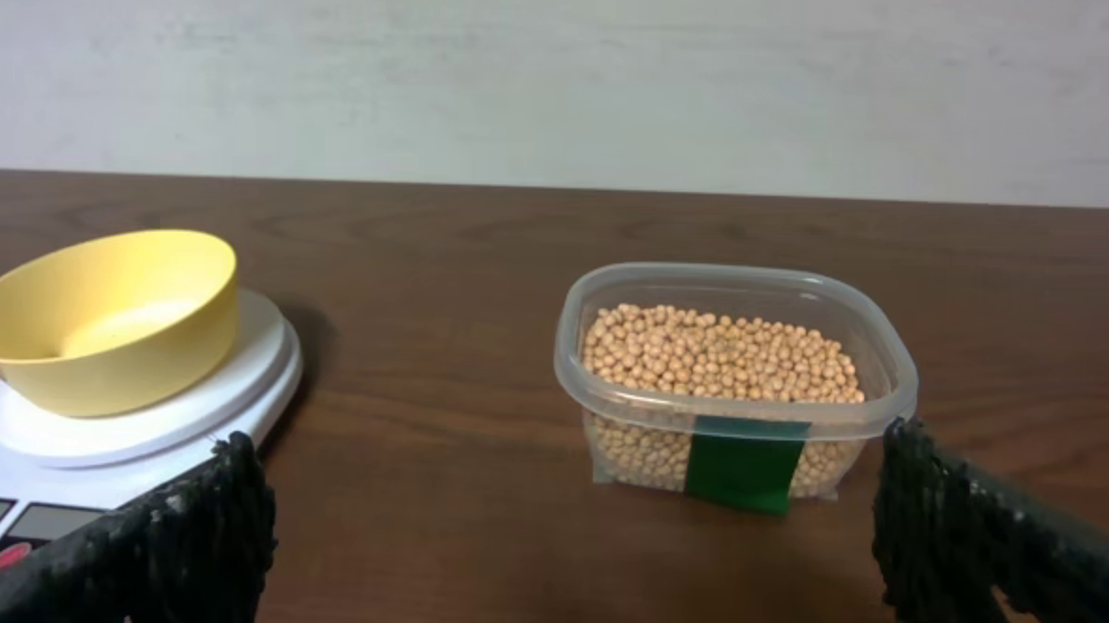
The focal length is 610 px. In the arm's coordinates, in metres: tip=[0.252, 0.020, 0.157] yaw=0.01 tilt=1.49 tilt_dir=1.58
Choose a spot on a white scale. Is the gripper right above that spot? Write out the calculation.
White scale: pixel (59, 469)
Spot straight below the gripper: below the picture
Error right in the picture ≈ -0.238 m
Error up in the picture ≈ 0.138 m
Picture right, in the arm's axes = (cos(yaw), sin(yaw)) = (cos(0.01), sin(0.01)) = (1.000, 0.010)
Picture up, in the arm's axes = (-sin(yaw), cos(yaw)) = (-0.010, 1.000)
Move = error right · picture right + error up · picture up = -0.238 · (1.000, 0.010) + 0.138 · (-0.010, 1.000) = (-0.239, 0.136) m
Target = tip + move = (0.252, 0.020) + (-0.239, 0.136) = (0.013, 0.156) m
Length of the move = √((-0.239)² + 0.136²) = 0.275 m
Lined up (within 0.02 m)? 0.275 ≥ 0.02, so no
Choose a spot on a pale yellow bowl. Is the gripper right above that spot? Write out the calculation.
Pale yellow bowl: pixel (100, 324)
Spot straight below the gripper: below the picture
Error right in the picture ≈ -0.259 m
Error up in the picture ≈ 0.215 m
Picture right, in the arm's axes = (cos(yaw), sin(yaw)) = (cos(0.01), sin(0.01)) = (1.000, 0.010)
Picture up, in the arm's axes = (-sin(yaw), cos(yaw)) = (-0.010, 1.000)
Move = error right · picture right + error up · picture up = -0.259 · (1.000, 0.010) + 0.215 · (-0.010, 1.000) = (-0.261, 0.212) m
Target = tip + move = (0.252, 0.020) + (-0.261, 0.212) = (-0.009, 0.232) m
Length of the move = √((-0.261)² + 0.212²) = 0.336 m
Lined up (within 0.02 m)? 0.336 ≥ 0.02, so no
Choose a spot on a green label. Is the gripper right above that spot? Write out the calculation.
Green label: pixel (744, 463)
Spot straight below the gripper: below the picture
Error right in the picture ≈ 0.078 m
Error up in the picture ≈ 0.130 m
Picture right, in the arm's axes = (cos(yaw), sin(yaw)) = (cos(0.01), sin(0.01)) = (1.000, 0.010)
Picture up, in the arm's axes = (-sin(yaw), cos(yaw)) = (-0.010, 1.000)
Move = error right · picture right + error up · picture up = 0.078 · (1.000, 0.010) + 0.130 · (-0.010, 1.000) = (0.077, 0.131) m
Target = tip + move = (0.252, 0.020) + (0.077, 0.131) = (0.329, 0.151) m
Length of the move = √(0.077² + 0.131²) = 0.152 m
Lined up (within 0.02 m)? 0.152 ≥ 0.02, so no
